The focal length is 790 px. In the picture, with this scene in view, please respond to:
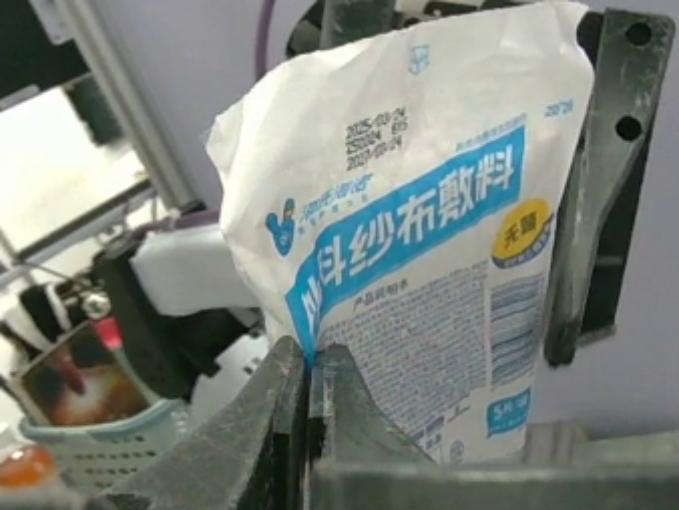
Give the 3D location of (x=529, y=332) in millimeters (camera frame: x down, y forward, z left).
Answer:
(18, 187, -45)

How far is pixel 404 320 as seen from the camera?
0.16m

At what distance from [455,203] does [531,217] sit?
0.02 metres

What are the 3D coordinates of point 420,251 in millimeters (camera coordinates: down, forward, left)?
(-1, 153, -16)

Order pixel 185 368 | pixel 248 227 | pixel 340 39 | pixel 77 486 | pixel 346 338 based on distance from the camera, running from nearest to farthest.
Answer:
pixel 248 227 → pixel 346 338 → pixel 340 39 → pixel 185 368 → pixel 77 486

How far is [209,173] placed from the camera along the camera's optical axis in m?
0.80

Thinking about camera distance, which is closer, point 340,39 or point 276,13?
point 340,39

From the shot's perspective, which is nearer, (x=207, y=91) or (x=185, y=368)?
(x=185, y=368)

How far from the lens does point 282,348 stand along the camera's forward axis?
13.5 cm

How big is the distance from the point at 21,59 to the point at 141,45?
1.890 ft

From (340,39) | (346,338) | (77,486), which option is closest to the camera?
(346,338)

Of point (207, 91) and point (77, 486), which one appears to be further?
point (77, 486)

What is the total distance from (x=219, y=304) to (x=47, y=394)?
0.57 m

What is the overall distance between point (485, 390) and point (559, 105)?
6.9cm

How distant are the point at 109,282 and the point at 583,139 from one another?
403 millimetres

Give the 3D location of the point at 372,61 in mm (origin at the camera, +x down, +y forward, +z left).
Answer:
(-33, 135, -6)

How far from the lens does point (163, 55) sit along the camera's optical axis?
2.477 ft

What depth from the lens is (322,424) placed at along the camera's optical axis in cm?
10.0

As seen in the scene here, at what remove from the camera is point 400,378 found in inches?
6.52

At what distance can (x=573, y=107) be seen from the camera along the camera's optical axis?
161 millimetres

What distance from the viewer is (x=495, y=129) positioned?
0.15 meters

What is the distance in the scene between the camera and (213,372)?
0.57 metres

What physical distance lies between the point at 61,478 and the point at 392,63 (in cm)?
94.9
